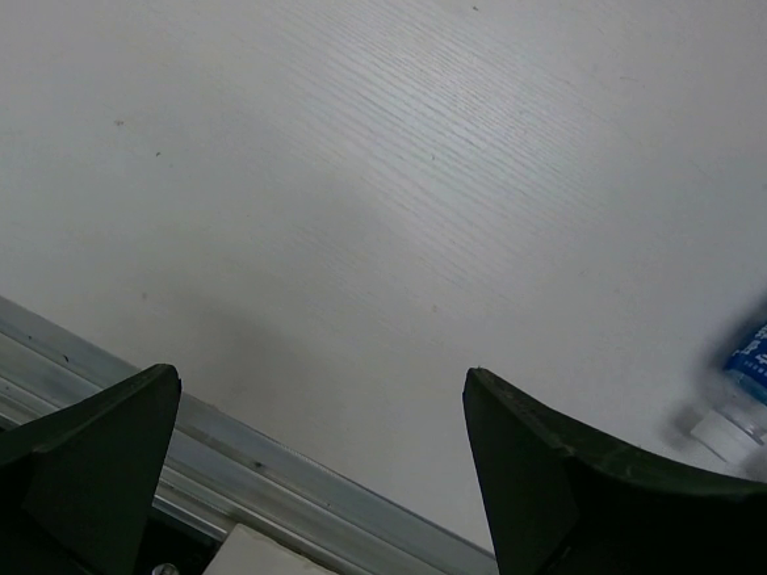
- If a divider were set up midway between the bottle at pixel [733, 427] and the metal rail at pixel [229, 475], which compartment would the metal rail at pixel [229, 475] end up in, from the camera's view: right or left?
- left
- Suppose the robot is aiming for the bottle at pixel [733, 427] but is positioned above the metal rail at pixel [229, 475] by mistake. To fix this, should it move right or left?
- right
